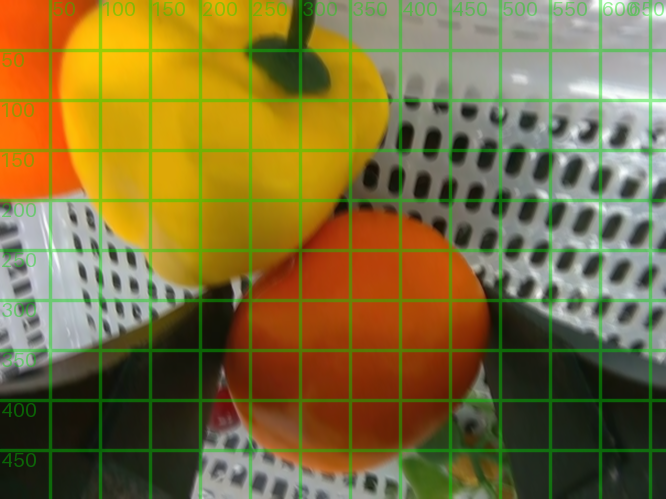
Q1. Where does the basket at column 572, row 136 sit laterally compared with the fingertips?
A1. Right by 7.2 centimeters

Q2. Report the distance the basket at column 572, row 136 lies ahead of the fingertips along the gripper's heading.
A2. ~3.4 centimeters

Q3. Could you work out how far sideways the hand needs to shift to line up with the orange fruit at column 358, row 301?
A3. Right by 0.2 centimeters

